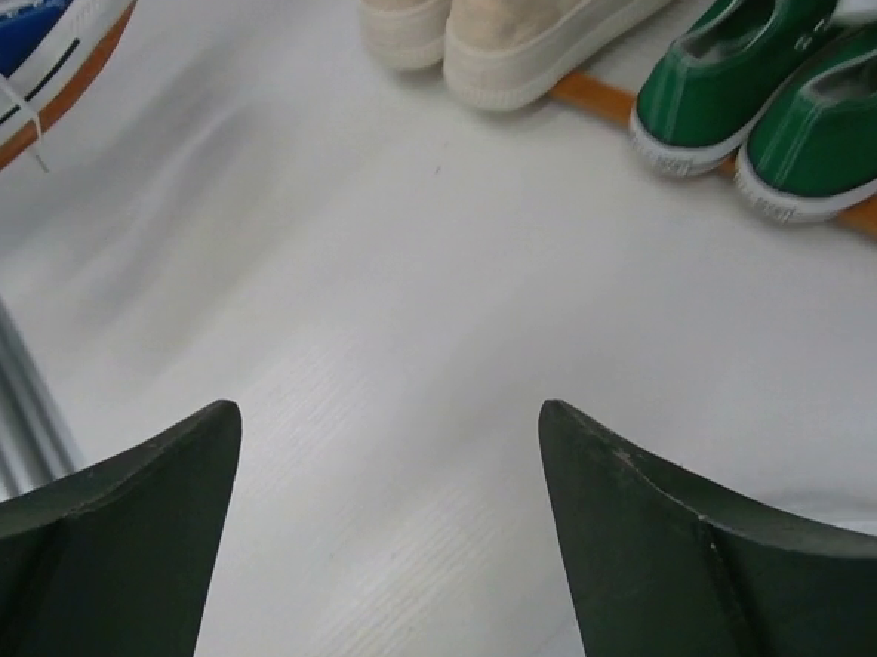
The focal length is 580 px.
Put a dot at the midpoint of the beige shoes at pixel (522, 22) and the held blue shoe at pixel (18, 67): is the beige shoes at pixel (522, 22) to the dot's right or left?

right

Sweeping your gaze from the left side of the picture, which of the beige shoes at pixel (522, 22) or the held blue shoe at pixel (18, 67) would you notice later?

the beige shoes

